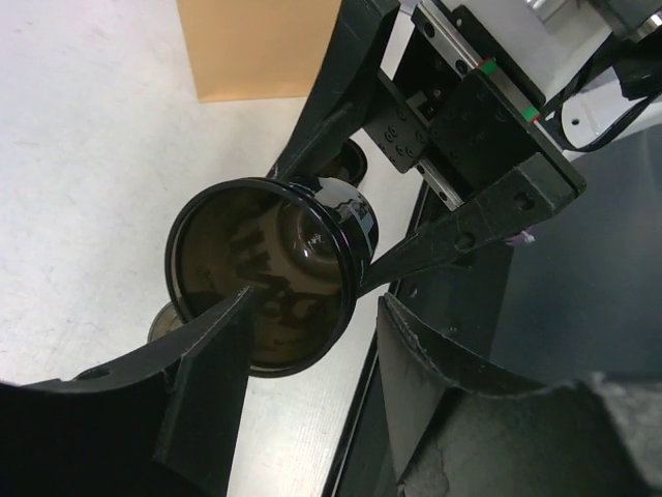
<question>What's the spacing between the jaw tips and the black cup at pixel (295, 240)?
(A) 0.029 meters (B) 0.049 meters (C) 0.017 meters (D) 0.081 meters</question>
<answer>(D)</answer>
